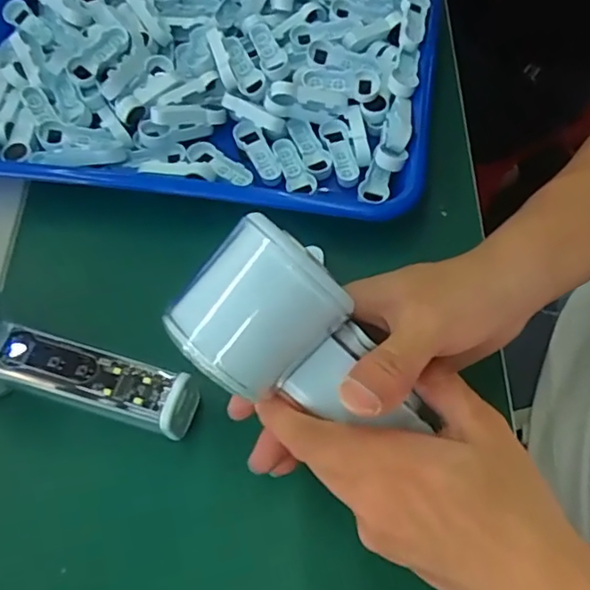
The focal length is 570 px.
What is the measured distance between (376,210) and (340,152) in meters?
0.068

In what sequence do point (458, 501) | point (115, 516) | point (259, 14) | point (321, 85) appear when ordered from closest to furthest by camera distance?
1. point (458, 501)
2. point (115, 516)
3. point (321, 85)
4. point (259, 14)

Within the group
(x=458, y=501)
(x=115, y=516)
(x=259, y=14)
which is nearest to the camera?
(x=458, y=501)

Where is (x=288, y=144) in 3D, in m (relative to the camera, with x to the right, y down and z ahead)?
(-0.003, -0.100, 0.391)

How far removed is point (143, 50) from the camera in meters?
0.402

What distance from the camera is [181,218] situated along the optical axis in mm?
363

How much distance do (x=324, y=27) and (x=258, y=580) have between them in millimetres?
354

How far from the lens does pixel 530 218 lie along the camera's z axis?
0.865ft

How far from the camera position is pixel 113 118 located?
39.4 centimetres

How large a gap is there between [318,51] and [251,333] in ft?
0.833

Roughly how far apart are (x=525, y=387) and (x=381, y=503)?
0.183 meters

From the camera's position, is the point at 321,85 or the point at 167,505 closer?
the point at 167,505

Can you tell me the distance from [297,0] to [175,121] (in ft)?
0.427

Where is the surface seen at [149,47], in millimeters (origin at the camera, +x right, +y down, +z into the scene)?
(-101, -174, 422)

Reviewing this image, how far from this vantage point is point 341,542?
28.3cm

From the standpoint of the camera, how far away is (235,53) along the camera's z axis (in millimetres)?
409

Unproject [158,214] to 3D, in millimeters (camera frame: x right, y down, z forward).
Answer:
(-83, -49, 364)

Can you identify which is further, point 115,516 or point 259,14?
point 259,14

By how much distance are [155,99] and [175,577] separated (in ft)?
0.953

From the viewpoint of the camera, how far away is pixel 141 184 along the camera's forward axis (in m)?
0.359

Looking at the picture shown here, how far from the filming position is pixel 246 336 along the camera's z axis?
218 millimetres

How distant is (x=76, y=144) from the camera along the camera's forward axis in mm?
391

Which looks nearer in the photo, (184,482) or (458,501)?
(458,501)
